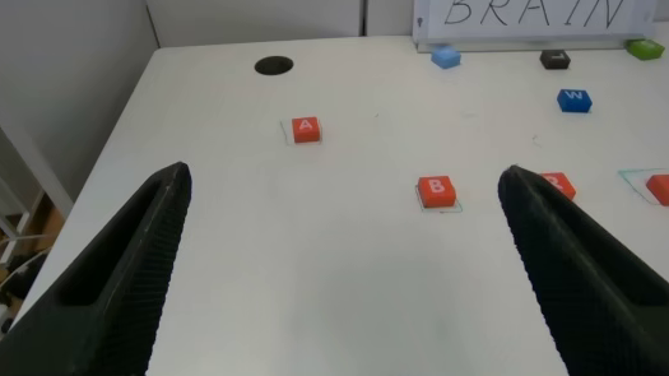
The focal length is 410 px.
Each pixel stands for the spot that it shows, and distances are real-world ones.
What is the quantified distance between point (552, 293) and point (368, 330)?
0.235m

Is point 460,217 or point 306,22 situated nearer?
point 460,217

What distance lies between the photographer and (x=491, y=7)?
2.051ft

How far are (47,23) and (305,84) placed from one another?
33.3cm

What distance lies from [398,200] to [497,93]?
0.811 ft

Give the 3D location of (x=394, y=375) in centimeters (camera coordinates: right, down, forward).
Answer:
(4.3, 13.5, 29.7)

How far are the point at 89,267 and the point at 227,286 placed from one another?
275 millimetres

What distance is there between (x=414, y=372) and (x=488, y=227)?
0.162 metres

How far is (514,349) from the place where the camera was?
0.311 meters

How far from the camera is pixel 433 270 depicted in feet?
1.184

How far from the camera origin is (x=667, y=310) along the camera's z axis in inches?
3.21

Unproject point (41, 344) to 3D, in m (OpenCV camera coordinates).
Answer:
(-0.051, 0.028, 0.068)

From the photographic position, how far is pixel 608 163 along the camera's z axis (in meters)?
0.460

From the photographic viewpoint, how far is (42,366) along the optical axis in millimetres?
65

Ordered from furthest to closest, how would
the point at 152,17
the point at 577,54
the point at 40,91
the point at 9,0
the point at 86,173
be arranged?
the point at 152,17 → the point at 577,54 → the point at 86,173 → the point at 40,91 → the point at 9,0

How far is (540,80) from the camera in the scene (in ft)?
1.907

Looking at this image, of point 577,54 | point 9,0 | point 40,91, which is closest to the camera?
point 9,0

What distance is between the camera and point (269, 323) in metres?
0.324

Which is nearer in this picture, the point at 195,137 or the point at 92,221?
the point at 92,221

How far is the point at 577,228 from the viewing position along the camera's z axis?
4.05 inches

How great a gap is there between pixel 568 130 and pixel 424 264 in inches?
10.82

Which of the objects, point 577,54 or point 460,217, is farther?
point 577,54

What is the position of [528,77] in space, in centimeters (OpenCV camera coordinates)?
(26.8, -15.4, 58.7)
